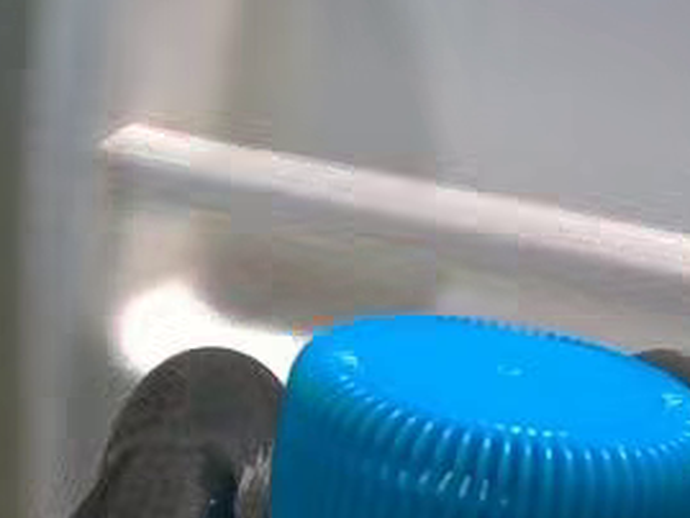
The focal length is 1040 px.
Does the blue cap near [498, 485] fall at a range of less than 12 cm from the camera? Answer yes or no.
yes
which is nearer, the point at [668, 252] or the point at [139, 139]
the point at [668, 252]
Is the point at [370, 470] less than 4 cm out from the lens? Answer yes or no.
no
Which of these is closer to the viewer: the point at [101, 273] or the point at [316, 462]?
the point at [316, 462]
